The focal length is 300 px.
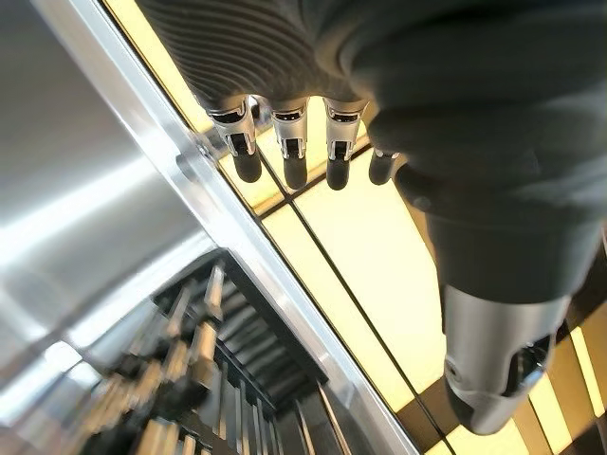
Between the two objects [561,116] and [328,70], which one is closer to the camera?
[561,116]

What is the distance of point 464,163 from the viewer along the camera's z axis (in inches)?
2.12

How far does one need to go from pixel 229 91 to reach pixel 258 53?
0.083 ft

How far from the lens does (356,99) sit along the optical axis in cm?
11.1

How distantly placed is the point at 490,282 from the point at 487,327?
0.53 inches

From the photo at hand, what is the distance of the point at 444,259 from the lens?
0.230 feet

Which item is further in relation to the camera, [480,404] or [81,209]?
[81,209]

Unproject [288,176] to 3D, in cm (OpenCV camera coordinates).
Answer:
(-1.4, -4.6, 20.1)

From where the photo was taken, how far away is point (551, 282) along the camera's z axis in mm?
60

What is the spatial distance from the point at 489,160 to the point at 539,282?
2.9 cm

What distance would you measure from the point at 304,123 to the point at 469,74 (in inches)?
5.02

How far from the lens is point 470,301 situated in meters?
0.07

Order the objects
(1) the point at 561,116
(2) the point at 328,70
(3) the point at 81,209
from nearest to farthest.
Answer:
(1) the point at 561,116
(2) the point at 328,70
(3) the point at 81,209

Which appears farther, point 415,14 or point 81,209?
point 81,209

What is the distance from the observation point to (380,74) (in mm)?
53

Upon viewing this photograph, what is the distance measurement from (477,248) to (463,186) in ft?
0.05

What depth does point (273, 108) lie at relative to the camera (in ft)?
0.44

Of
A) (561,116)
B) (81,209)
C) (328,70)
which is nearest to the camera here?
(561,116)

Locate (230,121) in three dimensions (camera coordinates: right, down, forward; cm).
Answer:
(-3.6, -5.6, 13.7)

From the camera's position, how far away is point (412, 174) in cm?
6.4

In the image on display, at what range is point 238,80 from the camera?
0.09 meters

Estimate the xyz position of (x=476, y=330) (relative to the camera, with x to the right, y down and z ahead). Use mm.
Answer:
(40, 21, 73)

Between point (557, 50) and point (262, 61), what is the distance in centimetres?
6.5
